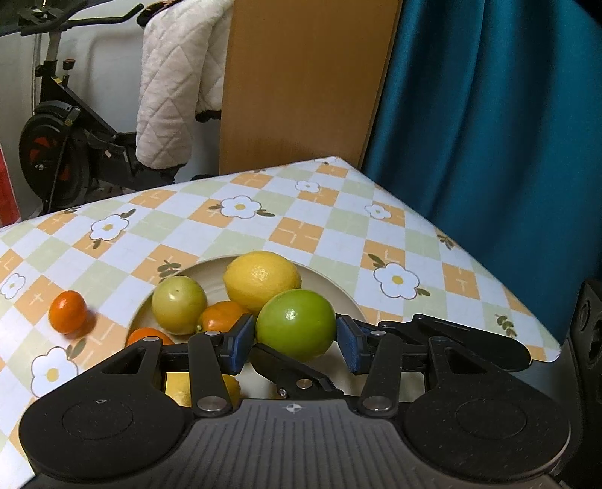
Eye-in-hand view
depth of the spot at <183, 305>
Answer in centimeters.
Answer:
19.3 cm
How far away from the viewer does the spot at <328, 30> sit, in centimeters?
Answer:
39.7 cm
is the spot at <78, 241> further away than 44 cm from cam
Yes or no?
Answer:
No
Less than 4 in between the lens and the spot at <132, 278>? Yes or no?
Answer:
No
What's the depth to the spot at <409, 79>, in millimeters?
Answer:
437 mm
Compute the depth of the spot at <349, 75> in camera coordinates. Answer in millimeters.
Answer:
461 mm
